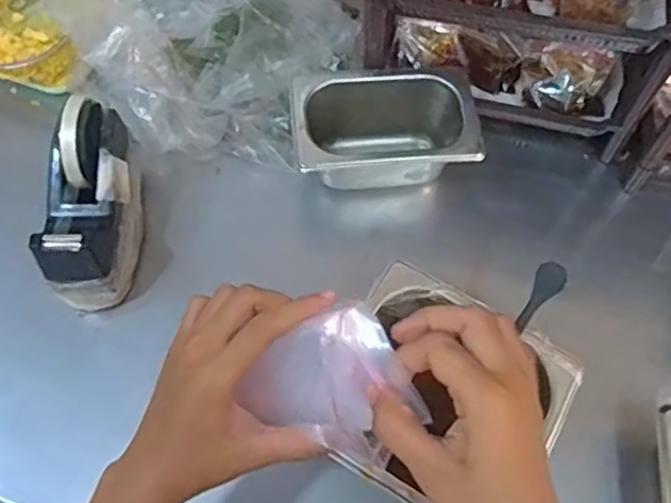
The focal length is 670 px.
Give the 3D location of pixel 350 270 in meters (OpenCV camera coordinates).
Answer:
(0.020, 0.018, 0.780)

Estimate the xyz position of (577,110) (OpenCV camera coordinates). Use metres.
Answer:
(0.265, -0.156, 0.700)

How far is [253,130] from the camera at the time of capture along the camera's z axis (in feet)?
2.323

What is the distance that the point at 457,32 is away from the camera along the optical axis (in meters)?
0.724

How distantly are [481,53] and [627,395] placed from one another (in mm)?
370

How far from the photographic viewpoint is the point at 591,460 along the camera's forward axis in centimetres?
62.1

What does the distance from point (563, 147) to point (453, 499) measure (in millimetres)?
534

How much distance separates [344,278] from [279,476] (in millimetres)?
250

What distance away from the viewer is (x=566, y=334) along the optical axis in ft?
2.202

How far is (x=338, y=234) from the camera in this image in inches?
30.00

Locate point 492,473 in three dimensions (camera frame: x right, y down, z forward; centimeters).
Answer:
(7.2, 9.8, 31.1)

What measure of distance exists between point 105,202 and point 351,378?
0.347 meters

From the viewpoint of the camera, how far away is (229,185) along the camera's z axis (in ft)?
2.389

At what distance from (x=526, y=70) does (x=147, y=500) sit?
1.859ft

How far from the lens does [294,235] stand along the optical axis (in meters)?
0.759

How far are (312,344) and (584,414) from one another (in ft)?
1.258

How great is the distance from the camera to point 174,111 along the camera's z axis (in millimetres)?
652

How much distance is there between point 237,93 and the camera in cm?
66.7
